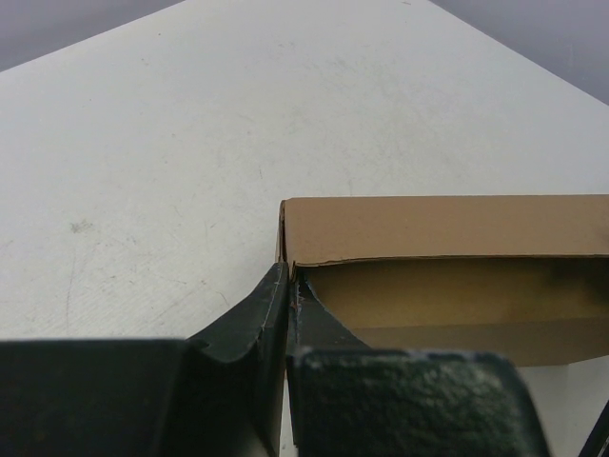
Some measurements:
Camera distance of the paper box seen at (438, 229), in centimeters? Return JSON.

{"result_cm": 15.1}

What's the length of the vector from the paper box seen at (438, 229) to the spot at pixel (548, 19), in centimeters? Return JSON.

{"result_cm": 59.7}

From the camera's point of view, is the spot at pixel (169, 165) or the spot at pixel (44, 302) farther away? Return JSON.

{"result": "spot at pixel (169, 165)"}

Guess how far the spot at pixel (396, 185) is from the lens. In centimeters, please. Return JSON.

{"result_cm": 41.2}

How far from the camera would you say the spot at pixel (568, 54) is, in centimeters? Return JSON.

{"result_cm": 55.6}

